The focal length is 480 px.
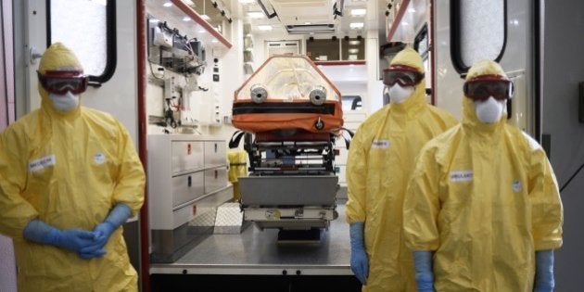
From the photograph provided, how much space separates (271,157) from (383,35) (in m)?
7.61

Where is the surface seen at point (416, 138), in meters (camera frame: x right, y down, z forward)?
(0.66, -0.04, 2.55)

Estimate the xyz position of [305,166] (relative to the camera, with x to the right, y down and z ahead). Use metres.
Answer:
(0.12, 0.18, 4.25)

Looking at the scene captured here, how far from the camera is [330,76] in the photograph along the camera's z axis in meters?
11.4

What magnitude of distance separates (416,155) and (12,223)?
6.46ft

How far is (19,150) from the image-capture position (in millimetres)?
2230

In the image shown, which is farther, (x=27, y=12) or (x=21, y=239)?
(x=27, y=12)

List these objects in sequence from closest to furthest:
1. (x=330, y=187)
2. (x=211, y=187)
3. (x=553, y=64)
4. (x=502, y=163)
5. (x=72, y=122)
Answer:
(x=502, y=163) → (x=72, y=122) → (x=553, y=64) → (x=330, y=187) → (x=211, y=187)

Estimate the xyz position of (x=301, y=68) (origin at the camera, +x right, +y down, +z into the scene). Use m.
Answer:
(0.10, -0.76, 4.68)

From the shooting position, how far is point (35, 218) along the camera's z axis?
85.7 inches

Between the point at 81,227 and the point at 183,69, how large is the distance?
4561mm

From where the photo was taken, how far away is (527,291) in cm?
197

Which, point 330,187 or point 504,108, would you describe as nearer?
point 504,108

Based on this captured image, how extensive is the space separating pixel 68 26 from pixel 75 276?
160 centimetres

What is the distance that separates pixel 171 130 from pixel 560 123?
4520 millimetres

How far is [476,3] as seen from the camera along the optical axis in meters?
2.94

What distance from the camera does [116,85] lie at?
3146 mm

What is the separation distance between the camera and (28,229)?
7.04 ft

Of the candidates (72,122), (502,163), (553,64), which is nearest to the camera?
(502,163)

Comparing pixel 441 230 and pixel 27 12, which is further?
pixel 27 12

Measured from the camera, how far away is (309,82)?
456cm

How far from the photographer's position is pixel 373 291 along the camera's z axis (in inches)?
99.3

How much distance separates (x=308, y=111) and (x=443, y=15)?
4.26ft
